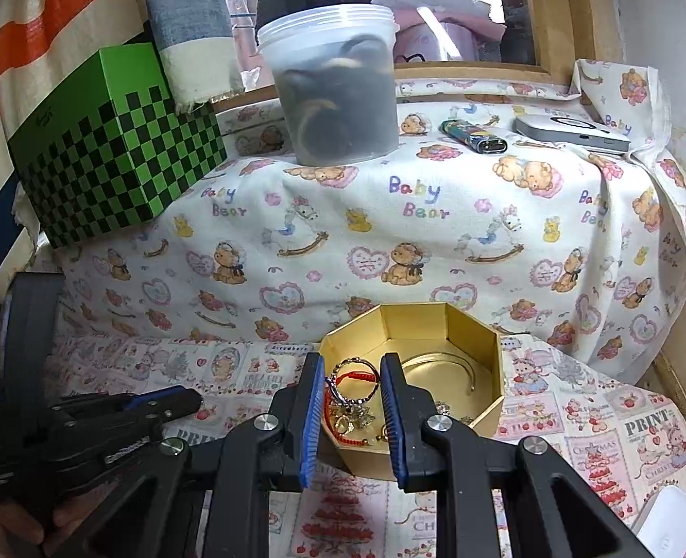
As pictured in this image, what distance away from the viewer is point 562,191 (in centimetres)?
16.2

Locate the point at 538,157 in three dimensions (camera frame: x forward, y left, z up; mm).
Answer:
(162, -123, 77)

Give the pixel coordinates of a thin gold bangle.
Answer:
(447,364)

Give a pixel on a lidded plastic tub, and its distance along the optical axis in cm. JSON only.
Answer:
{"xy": [337, 93], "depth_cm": 17.0}

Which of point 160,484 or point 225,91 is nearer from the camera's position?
point 160,484

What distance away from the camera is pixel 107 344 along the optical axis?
0.31m

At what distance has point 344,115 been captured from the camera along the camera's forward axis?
17.9 centimetres

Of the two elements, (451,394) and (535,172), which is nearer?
(535,172)

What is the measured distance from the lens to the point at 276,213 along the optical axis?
0.21 meters

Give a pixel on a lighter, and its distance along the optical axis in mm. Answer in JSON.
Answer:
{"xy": [475, 137], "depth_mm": 184}

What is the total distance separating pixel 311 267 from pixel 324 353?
62mm

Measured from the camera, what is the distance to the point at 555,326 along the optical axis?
0.750 ft

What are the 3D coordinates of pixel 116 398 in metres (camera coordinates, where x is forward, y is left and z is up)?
(0.177, 0.168, -0.087)

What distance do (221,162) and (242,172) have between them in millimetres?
85

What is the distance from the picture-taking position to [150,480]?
51 millimetres

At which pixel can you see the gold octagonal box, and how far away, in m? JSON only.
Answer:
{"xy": [475, 344], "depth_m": 0.206}

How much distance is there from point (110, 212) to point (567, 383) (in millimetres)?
381

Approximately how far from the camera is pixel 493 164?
0.17 meters

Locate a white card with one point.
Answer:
(681, 536)

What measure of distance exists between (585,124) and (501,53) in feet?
0.62

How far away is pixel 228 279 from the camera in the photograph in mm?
243

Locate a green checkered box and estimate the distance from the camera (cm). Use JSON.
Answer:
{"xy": [116, 154], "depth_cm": 16.3}

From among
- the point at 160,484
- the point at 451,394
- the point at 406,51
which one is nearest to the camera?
the point at 160,484
